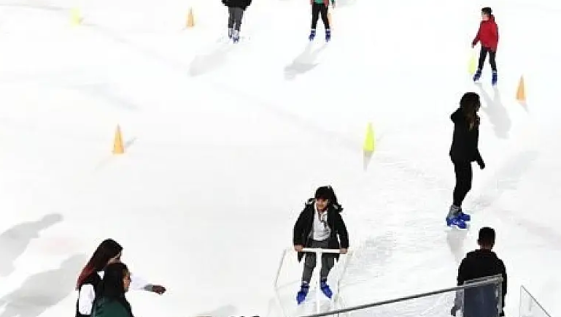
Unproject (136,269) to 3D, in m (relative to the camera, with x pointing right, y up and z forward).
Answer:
(-1.17, -0.90, 10.22)

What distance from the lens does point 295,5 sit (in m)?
22.0

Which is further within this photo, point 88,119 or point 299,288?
point 88,119

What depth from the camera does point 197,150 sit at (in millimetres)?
13564

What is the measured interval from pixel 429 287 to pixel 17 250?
347 centimetres

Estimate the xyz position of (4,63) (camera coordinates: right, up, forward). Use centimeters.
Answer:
(-379, 131, 1709)

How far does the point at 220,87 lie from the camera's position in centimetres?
1623

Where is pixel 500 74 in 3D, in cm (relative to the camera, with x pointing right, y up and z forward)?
(306, 117, 1725)

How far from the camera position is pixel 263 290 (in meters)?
9.91

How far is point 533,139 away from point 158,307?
6249mm

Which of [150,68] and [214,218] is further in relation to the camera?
[150,68]

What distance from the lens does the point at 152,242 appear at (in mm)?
10840

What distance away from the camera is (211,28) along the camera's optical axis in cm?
1977

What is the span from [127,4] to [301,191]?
1018 centimetres

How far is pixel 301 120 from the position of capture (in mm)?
14773

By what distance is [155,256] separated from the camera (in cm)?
1053

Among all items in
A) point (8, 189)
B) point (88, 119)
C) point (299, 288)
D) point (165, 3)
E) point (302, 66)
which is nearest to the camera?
point (299, 288)

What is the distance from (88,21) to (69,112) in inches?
216

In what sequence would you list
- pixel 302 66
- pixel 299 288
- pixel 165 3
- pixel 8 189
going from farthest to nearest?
pixel 165 3, pixel 302 66, pixel 8 189, pixel 299 288

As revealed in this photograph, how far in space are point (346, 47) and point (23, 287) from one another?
981 cm

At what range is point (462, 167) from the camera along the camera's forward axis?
11.2m

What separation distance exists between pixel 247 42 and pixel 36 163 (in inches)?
254

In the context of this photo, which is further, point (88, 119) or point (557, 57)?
point (557, 57)
